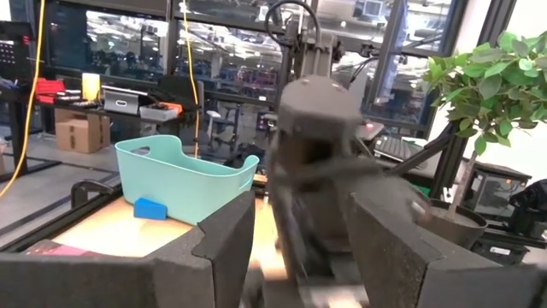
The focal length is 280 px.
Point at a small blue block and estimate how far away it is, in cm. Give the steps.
Position in the image: (149, 210)
Endpoints: (134, 207), (167, 210)
Apparent size = √((167 − 134)² + (210 − 207)²) = 33 px
Actual size ≈ 6.2 cm
Depth = focal length × actual size / apparent size = 280 × 6.2 / 33 = 52.6 cm
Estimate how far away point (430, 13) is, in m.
3.108
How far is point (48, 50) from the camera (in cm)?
332.8
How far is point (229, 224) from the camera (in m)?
0.076
